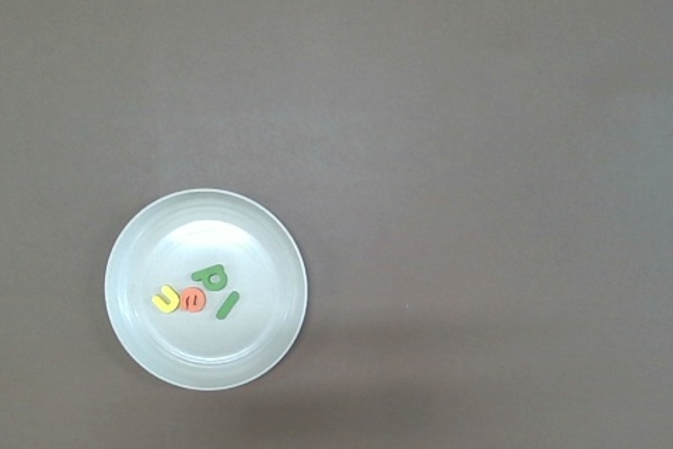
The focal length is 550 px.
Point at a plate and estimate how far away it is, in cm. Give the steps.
Pixel: (205, 272)
Endpoints: (105, 289), (307, 289)
Size in the image = 307 - 105 = 202 px
Actual size ≈ 19.8 cm
Depth = focal length × actual size / size in the image = 550 × 19.8 / 202 = 53.9 cm
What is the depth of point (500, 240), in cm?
55.3
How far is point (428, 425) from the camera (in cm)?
57.7
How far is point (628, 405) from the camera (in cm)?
57.3
